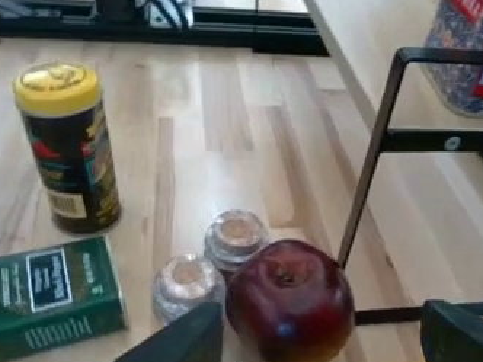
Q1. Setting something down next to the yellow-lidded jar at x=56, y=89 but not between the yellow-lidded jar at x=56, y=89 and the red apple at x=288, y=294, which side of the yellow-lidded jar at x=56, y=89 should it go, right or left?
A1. left

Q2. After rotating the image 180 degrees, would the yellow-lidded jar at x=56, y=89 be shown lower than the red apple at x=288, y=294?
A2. yes

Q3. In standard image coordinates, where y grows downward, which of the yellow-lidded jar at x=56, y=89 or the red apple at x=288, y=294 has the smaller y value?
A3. the yellow-lidded jar

